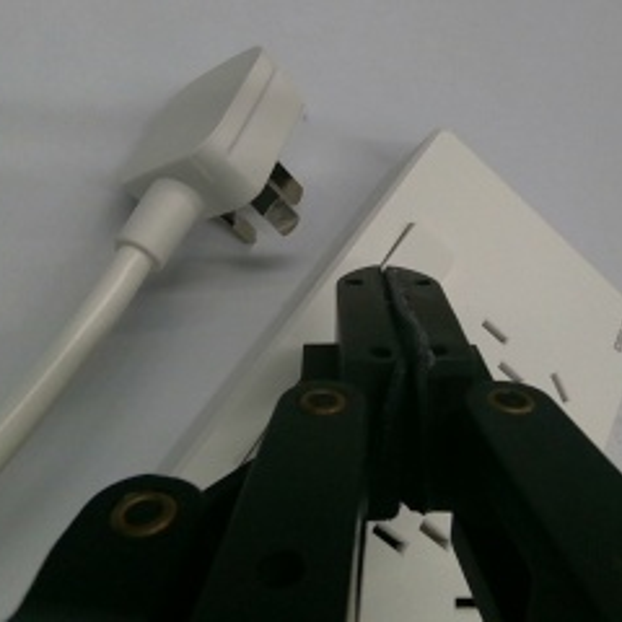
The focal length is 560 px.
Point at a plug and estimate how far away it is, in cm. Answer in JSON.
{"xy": [208, 149], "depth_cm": 10.9}
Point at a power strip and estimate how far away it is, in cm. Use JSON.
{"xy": [553, 325], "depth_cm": 14.8}
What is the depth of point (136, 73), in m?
0.15
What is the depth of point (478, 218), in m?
0.15
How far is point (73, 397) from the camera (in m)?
0.12
